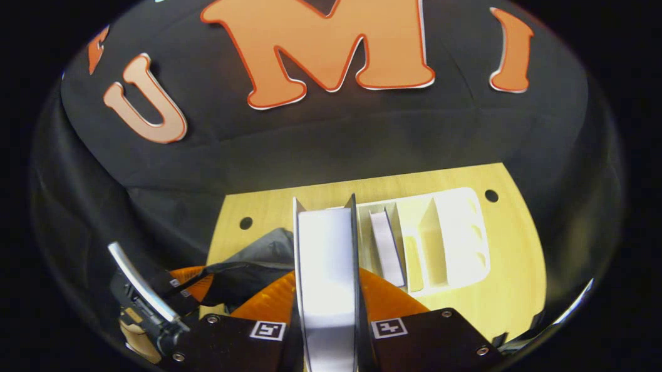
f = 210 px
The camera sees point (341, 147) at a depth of 50 centimetres.
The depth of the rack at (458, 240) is 34 centimetres.
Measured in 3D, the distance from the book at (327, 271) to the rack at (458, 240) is 36 centimetres.
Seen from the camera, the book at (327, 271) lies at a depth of 10 centimetres.
